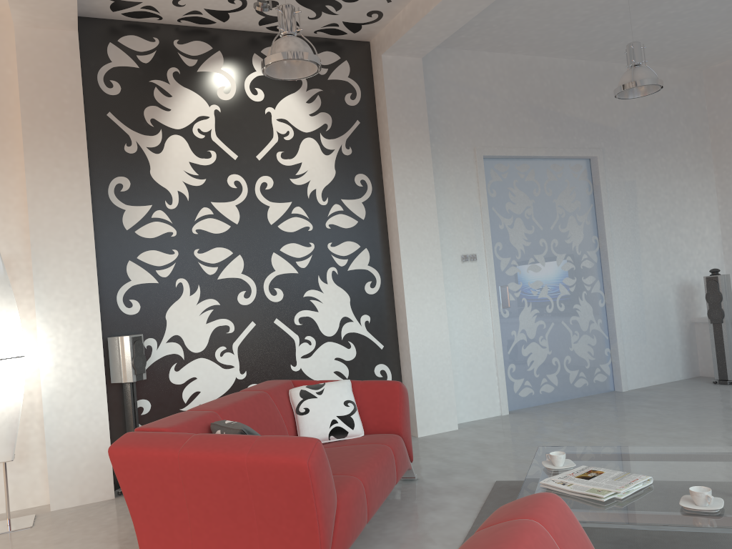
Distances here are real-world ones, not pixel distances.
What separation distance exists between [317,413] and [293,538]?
1.33m

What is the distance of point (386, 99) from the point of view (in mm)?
5481

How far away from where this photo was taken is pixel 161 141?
4885mm

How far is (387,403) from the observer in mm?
3937

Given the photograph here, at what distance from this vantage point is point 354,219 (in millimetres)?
5495

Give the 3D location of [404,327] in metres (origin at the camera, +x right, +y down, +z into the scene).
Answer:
(0.33, 0.46, 5.47)

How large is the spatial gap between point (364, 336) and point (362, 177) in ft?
4.54

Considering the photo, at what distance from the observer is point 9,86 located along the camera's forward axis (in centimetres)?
449

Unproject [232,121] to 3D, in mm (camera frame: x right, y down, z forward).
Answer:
(-1077, -1239, 5122)

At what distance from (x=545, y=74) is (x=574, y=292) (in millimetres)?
2252

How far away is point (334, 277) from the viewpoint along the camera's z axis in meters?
5.38

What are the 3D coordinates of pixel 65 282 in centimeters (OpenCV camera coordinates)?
(-207, 6, 437)

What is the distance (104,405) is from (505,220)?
3.97 metres

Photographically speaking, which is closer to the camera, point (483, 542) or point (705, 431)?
point (483, 542)

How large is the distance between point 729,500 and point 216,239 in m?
3.80

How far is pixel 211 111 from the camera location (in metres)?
5.06

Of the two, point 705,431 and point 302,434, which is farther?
point 705,431

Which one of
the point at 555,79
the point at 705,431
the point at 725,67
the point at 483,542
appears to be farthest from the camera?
the point at 725,67

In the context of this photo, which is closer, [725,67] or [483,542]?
[483,542]

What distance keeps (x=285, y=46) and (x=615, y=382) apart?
488 centimetres

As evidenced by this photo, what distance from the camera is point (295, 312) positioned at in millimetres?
5225

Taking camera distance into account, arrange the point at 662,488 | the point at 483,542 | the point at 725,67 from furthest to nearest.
the point at 725,67 → the point at 662,488 → the point at 483,542

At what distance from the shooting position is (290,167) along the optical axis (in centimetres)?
529
